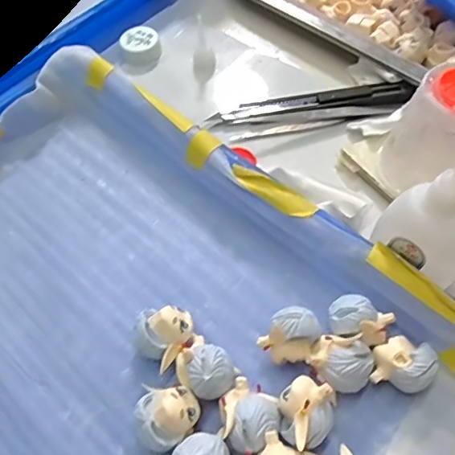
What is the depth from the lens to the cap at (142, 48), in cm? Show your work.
Opposite edges: (119, 46), (161, 46)
True span across the view ≈ 3.1 cm
Span in the image = 161 - 119 = 42 px
Focal length ≈ 480 px
Distance from the camera = focal length × true span / span in the image = 480 × 3.1 / 42 = 35.4 cm
